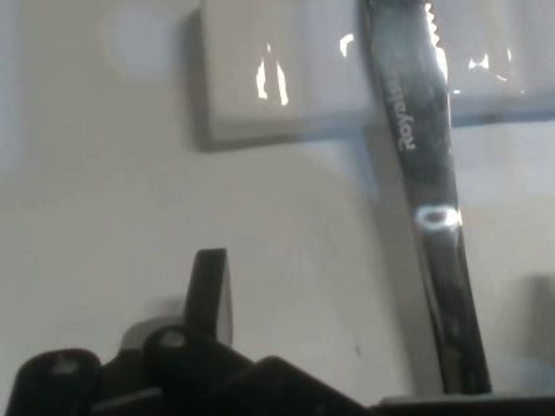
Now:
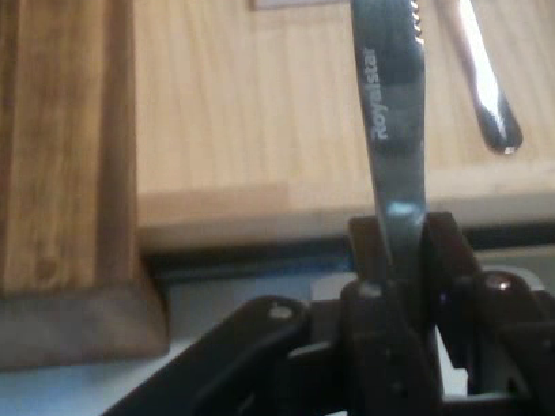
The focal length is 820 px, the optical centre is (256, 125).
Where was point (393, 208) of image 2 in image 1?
moved
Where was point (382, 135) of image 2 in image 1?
moved
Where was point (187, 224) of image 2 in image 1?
out of view
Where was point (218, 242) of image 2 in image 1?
out of view
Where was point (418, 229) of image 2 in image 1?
moved
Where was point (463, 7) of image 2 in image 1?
out of view
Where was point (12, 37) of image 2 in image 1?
out of view
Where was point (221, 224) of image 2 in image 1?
out of view
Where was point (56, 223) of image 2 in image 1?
out of view
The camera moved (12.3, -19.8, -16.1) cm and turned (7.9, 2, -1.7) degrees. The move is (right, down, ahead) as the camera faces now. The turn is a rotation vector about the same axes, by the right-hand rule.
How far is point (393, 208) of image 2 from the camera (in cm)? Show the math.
Same point in image 1: it moved, so can't triangulate
Depth by eye ≈ 17.4 cm
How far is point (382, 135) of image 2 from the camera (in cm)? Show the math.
Same point in image 1: it moved, so can't triangulate
Depth by eye ≈ 17.5 cm
